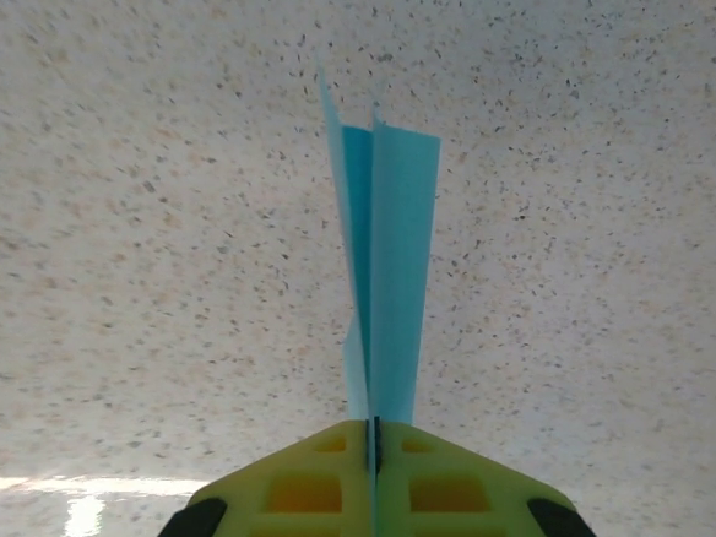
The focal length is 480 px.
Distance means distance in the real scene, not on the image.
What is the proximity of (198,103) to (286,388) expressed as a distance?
0.437 ft

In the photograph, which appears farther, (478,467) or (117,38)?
(117,38)

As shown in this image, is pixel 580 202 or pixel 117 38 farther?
pixel 580 202

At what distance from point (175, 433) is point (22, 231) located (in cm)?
10.7

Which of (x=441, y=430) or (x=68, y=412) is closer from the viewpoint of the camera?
(x=68, y=412)

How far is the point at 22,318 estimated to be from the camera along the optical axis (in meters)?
0.200

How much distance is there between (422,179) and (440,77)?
1.94 inches

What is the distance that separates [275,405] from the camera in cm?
22.6

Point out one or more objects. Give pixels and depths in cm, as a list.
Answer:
- speckled table (121,216): 20.5 cm
- paper plane (391,277): 23.2 cm

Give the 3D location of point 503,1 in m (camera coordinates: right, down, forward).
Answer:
(0.071, -0.130, 0.231)

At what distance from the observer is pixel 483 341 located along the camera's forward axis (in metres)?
0.246

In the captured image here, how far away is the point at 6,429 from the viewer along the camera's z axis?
0.666 feet

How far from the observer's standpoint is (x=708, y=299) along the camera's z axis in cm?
27.4

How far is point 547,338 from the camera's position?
0.254m

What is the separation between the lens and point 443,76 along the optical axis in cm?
22.9

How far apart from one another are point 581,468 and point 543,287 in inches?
4.26

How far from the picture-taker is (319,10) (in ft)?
0.702

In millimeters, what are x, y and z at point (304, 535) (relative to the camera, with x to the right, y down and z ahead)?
(-6, 32, 57)
